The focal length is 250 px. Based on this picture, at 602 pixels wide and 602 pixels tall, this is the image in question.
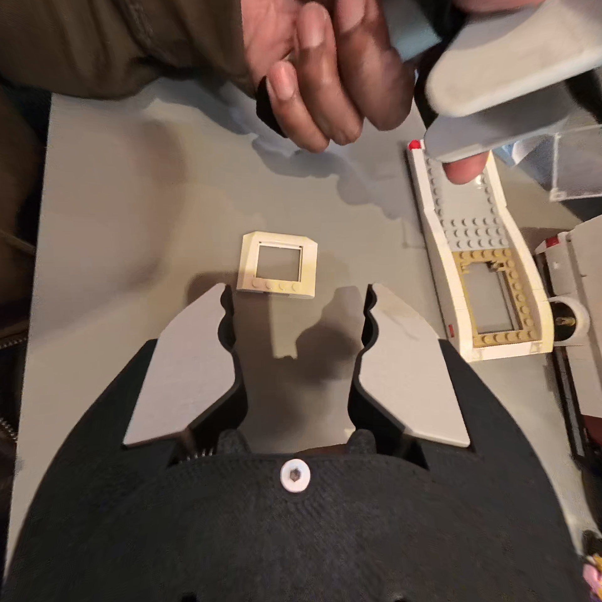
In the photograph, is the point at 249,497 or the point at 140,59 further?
the point at 140,59

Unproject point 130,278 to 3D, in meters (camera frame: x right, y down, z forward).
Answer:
(-0.102, -0.014, 0.152)

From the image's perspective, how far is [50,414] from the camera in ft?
0.434

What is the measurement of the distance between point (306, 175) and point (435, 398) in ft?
0.535

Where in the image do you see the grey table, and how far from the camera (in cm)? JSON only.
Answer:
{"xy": [163, 211], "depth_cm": 16.2}

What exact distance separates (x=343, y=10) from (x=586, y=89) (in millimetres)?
94

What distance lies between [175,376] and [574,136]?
16.2 centimetres

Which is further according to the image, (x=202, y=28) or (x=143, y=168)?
(x=143, y=168)

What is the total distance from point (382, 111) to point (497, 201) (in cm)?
12.3

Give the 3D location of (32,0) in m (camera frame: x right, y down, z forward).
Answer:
(-0.142, -0.159, 0.133)

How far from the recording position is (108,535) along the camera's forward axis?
42 mm

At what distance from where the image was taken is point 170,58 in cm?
15.7

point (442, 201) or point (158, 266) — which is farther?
point (442, 201)

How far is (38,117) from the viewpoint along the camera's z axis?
0.572 ft

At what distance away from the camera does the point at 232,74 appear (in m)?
0.140

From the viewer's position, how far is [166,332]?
0.092m

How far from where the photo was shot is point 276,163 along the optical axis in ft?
0.587

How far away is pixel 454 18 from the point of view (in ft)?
0.280
